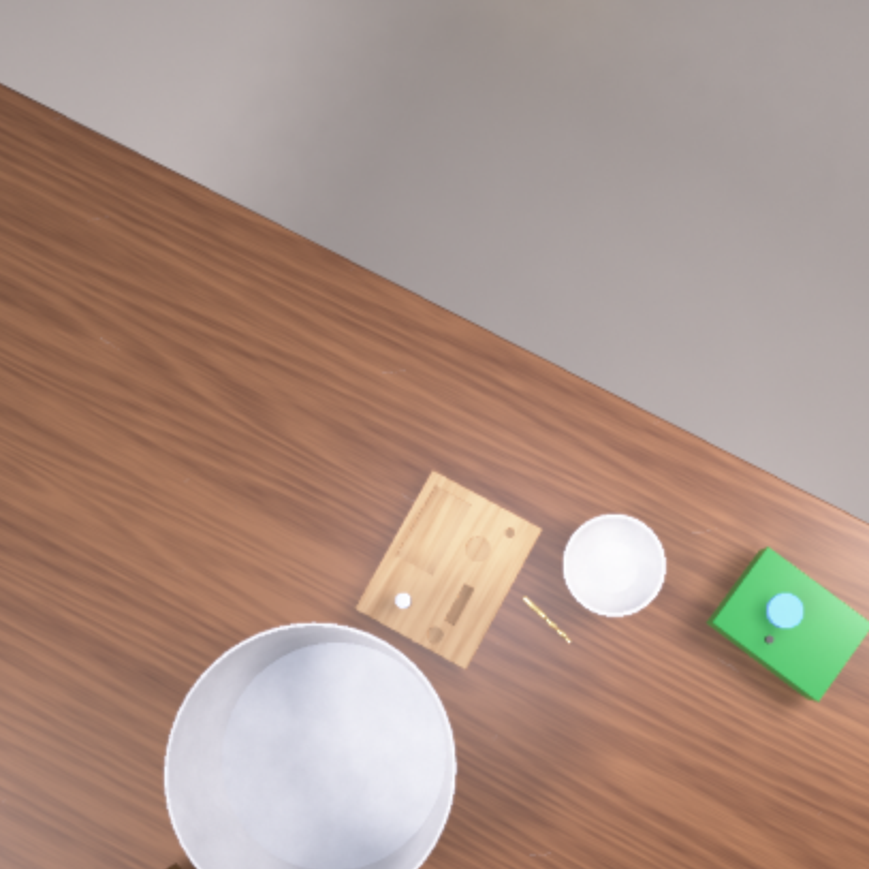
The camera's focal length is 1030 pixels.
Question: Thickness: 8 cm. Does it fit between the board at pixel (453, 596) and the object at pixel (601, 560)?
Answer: No

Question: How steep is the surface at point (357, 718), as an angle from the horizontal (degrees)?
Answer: 0°

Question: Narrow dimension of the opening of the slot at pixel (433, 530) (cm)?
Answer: 4 cm

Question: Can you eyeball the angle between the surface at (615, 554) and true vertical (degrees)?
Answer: 89°

